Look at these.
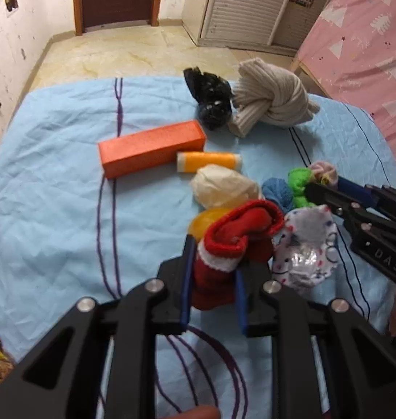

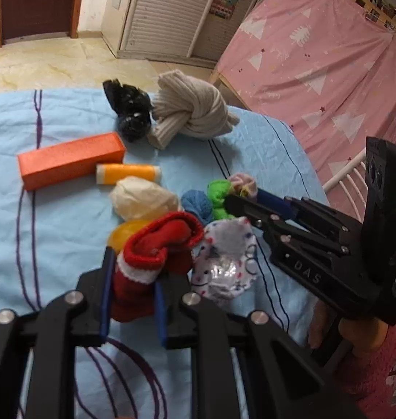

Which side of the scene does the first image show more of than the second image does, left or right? left
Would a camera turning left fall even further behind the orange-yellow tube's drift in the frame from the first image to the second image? no
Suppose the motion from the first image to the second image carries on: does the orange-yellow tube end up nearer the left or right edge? left
